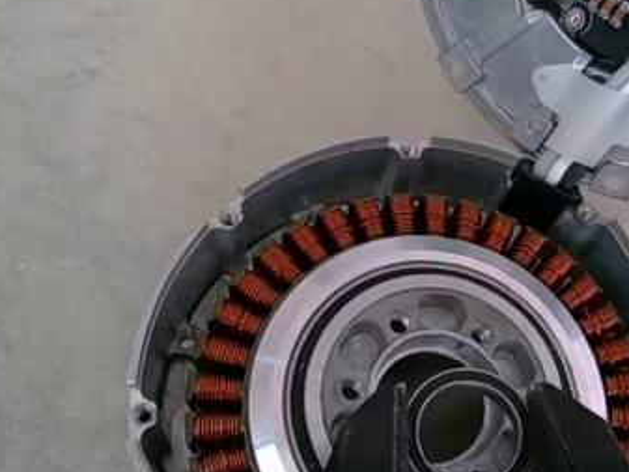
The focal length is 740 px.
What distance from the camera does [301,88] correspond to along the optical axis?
0.168m

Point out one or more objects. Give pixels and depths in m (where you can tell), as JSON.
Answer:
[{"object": "motor housing", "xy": [236, 415], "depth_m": 0.110}, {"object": "small metal ring", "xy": [463, 415]}]

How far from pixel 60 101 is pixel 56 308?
4.7 cm

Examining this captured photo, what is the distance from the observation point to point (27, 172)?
0.498 ft

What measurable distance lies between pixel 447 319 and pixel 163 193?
0.065m

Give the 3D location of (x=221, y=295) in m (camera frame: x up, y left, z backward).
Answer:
(-0.010, 0.015, -0.120)

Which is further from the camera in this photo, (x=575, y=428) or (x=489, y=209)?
(x=489, y=209)

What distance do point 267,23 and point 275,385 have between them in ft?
0.322

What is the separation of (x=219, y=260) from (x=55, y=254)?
0.127 ft

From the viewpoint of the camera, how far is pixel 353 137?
0.529ft

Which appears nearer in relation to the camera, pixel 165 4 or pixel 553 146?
pixel 553 146

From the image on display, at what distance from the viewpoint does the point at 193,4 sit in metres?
0.177

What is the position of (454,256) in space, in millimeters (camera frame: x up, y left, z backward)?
(-3, -23, -117)

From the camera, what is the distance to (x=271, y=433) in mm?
107

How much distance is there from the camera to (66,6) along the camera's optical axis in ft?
0.568

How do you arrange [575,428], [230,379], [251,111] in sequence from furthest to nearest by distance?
1. [251,111]
2. [230,379]
3. [575,428]

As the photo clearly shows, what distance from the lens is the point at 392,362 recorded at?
0.115m

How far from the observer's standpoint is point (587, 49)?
0.381 feet
